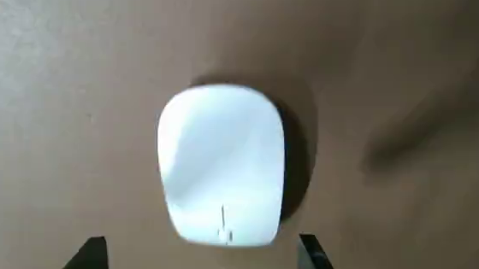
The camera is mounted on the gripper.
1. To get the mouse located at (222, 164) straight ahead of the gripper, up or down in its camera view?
Up.
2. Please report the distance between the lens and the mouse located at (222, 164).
15 cm.
